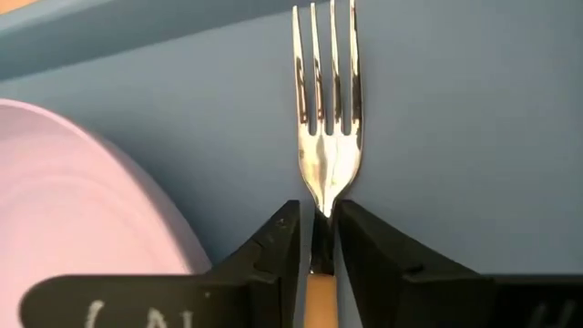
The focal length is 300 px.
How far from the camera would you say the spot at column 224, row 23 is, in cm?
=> Its depth is about 13.1 cm.
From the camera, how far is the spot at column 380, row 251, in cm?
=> 6.9 cm from the camera.
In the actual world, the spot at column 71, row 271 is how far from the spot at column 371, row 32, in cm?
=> Around 18.8 cm.
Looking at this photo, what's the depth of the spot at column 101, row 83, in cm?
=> Approximately 15.6 cm.
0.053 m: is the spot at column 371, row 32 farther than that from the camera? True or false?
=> True.
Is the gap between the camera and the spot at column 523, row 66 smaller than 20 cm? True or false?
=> True.
